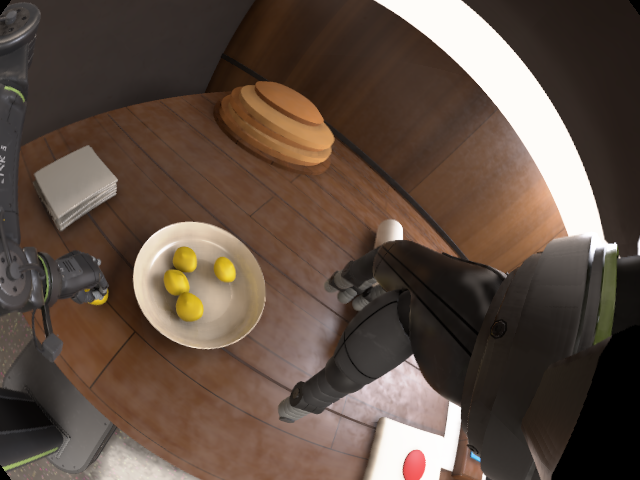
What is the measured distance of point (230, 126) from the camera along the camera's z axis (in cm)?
79.4

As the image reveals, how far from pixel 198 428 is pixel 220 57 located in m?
2.179

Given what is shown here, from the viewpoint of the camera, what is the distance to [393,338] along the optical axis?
6.8cm

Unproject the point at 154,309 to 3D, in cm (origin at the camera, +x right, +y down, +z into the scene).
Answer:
(-28.9, 12.1, 32.9)

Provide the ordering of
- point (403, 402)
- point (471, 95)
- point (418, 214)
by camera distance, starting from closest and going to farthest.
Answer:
point (403, 402)
point (471, 95)
point (418, 214)

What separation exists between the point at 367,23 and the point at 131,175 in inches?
61.17

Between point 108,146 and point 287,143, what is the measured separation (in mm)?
632

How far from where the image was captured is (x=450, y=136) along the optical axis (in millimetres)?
1284

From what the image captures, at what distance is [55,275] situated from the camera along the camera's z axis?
0.451 ft

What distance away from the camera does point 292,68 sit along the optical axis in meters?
1.334

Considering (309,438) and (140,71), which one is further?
(140,71)

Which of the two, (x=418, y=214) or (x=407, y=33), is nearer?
(x=407, y=33)

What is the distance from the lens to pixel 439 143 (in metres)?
1.336

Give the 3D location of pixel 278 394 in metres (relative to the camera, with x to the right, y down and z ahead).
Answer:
(-0.081, 0.301, 0.387)

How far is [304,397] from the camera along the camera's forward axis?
3.53 inches

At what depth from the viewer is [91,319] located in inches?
9.83

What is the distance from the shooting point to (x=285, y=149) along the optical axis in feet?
2.742

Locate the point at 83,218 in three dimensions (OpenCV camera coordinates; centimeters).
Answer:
(-50.0, -4.5, 31.7)

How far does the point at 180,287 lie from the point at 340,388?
38.1cm

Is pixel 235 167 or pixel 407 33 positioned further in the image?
pixel 407 33

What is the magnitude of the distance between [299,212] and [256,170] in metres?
0.213

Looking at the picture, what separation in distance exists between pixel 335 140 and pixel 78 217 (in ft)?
4.845

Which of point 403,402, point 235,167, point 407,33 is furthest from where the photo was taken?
point 407,33
